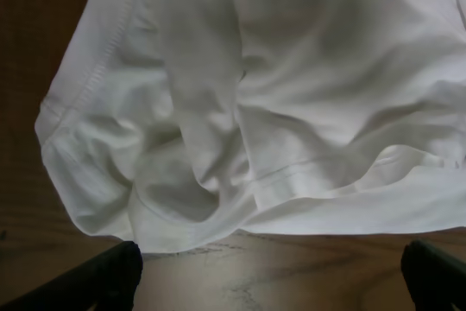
Q: gripper axis vs the white cloth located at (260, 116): inside 4 centimeters? (Y/N)
A: Y
Q: Along the approach axis only, how far from the fingertips to the white cloth (centimetres)? Leave out the unit.
A: 10.8
